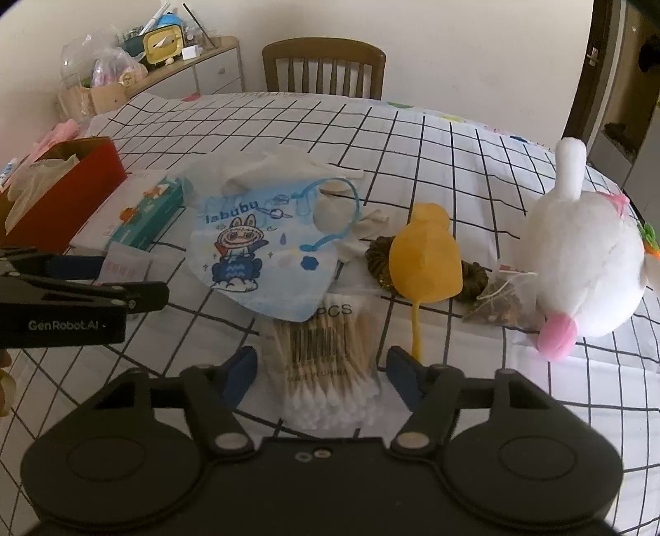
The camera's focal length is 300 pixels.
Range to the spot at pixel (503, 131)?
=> Close to 365 mm.
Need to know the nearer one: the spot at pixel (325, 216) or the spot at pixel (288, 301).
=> The spot at pixel (288, 301) sits closer.
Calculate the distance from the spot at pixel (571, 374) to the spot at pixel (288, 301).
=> Roughly 190 mm.
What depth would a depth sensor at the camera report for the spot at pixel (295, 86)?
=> Maybe 974 mm.
